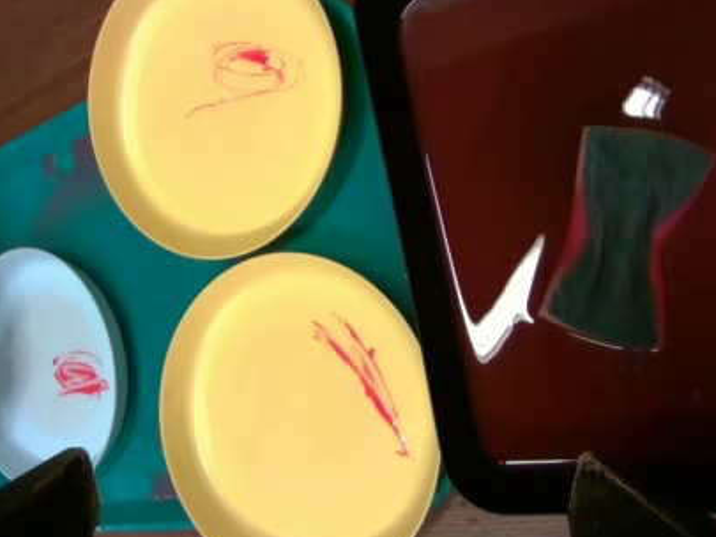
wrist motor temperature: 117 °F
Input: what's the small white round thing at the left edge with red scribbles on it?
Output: It's a white plate, partly cut off by the frame.
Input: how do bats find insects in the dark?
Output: Most insect-eating bats use echolocation, making high-pitched calls and listening for the echoes.
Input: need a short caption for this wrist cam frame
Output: Marked plates beside a dark tray
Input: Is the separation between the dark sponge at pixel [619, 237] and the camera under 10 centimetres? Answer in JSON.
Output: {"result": false}
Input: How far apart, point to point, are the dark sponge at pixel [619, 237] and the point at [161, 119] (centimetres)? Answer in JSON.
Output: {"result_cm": 28.2}
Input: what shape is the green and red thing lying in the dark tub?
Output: like an hourglass, narrow in the middle
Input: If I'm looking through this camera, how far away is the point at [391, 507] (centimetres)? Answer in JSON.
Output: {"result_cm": 30.7}
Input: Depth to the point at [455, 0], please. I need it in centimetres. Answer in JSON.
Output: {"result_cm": 30.0}
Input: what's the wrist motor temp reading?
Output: 117 °F
